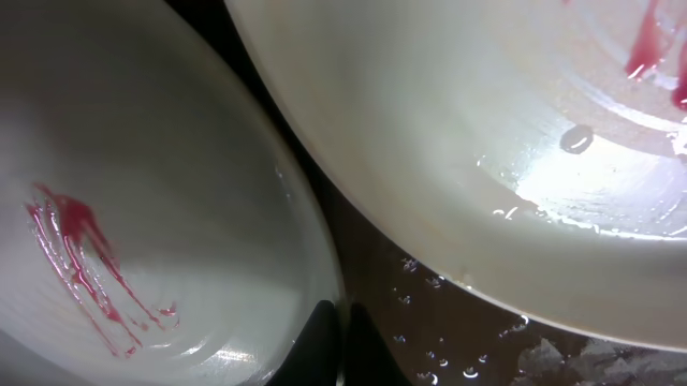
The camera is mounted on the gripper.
**From the wrist cam's point of view, where is the red-smeared plate at 162,213 relative to the gripper's aim, horizontally and vertically? Answer in a sentence.**
Translate 5.5 cm to the left and 2.1 cm up.

**Along the tool's pointing axis, how far past the tip is the red-smeared plate at 162,213? Tell me briefly.**
2.2 cm ahead.

